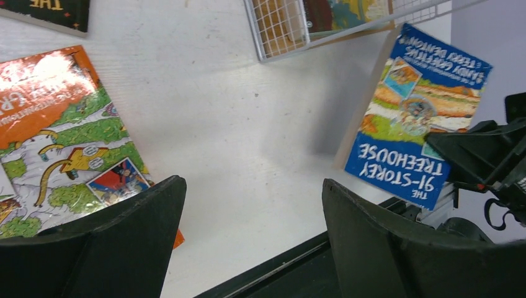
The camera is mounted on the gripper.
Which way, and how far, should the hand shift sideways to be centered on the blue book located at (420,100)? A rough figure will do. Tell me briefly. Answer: For the blue book located at (420,100): 0.20m to the right.
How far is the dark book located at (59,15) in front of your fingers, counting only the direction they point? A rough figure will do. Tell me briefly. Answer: 0.13m.
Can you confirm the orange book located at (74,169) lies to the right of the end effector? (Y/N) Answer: N
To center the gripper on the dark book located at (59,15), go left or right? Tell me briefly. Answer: For the dark book located at (59,15), it's left.
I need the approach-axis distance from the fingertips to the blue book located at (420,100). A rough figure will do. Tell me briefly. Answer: That'd be 0.17m.
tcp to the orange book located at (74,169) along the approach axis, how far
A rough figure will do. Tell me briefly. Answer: Roughly 0.04m ahead of the tips.
